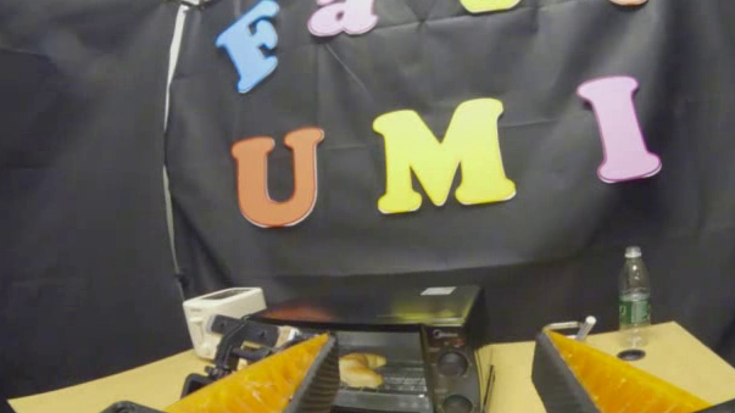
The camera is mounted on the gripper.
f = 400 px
Where in the image can you see the bread? Write "none" for anything that's not in the picture. [361, 368]
Work out how far the oven at [428, 357] is from the camera's viewpoint. Write "none" for anything that's not in the picture. Depth: 45.5 centimetres.
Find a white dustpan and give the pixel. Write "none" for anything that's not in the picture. none
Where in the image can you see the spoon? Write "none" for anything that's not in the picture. none
